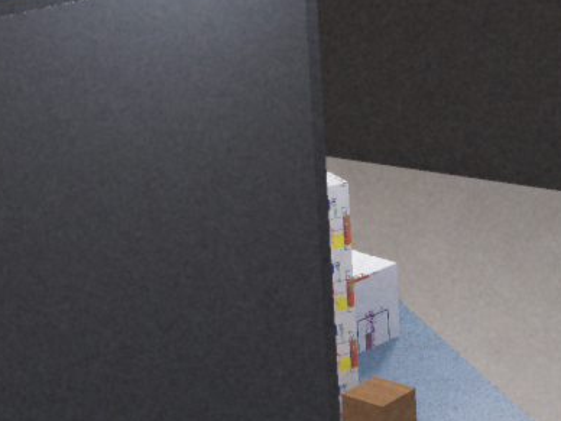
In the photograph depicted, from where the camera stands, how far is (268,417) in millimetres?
891

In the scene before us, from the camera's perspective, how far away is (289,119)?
0.862 metres

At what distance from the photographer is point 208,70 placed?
81.6 centimetres

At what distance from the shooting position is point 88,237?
78.2 centimetres

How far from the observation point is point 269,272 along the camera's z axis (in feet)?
2.860

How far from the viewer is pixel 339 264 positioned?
1.304m

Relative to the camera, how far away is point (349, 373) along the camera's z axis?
1.335 metres

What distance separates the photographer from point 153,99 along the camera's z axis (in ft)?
2.607

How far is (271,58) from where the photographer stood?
844 millimetres
